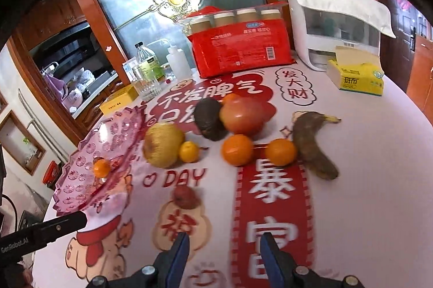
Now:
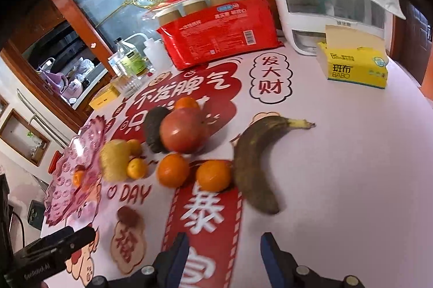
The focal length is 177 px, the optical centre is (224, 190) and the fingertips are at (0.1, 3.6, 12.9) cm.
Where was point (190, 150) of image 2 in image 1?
[252, 133]
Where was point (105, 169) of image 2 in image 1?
[156, 147]
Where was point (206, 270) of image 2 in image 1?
[288, 234]
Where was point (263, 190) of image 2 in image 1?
[326, 159]
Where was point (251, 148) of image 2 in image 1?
[308, 130]
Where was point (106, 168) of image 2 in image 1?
[158, 146]
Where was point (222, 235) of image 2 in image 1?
[295, 201]
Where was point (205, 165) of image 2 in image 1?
[271, 143]
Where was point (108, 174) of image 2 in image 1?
[158, 154]
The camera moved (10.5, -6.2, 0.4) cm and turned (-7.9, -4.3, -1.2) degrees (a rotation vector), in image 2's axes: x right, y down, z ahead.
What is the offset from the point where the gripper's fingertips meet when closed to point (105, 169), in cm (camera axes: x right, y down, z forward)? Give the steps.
Same point in image 1: (156, 147)
Lens distortion: too large to triangulate
Estimated depth ≈ 22.5 cm
Right of the camera ≈ -18.3 cm
Down from the camera ≈ -3.2 cm
Offset = (right, down, depth) − fingertips = (-18.3, -3.2, 22.5) − (0.1, 3.6, 12.9) = (-18.4, -6.8, 9.6) cm
Is that point where the fingertips would close? no
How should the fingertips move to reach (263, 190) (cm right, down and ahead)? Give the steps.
Same point in image 1: (326, 159)
Lens distortion: too large to triangulate
Estimated depth ≈ 17.3 cm
Right of the camera = (x − centre x) × depth / focal length = (263 − 224) × 17.3 / 177 = 3.8 cm
Down from the camera = (y − centre y) × depth / focal length = (190 − 190) × 17.3 / 177 = 0.0 cm
Offset = (right, down, depth) − fingertips = (3.8, 0.0, 17.3) − (0.1, 3.6, 12.9) = (3.7, -3.6, 4.4) cm
Is that point where the fingertips would close? no
